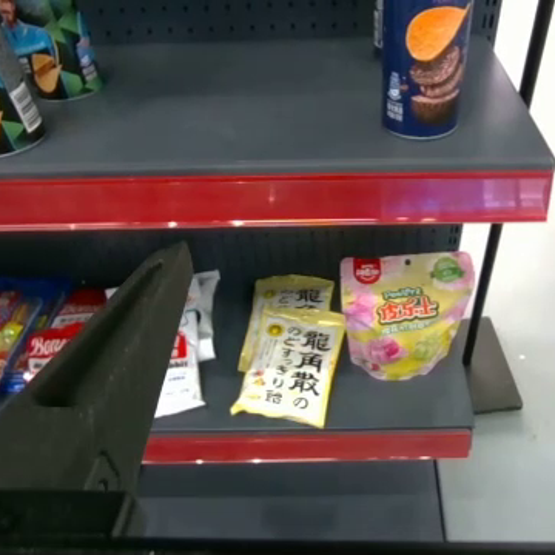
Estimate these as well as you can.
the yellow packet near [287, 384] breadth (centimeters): 12.0
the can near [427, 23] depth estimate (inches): 14.1
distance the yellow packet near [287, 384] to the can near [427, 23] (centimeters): 51.4
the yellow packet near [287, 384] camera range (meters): 0.723
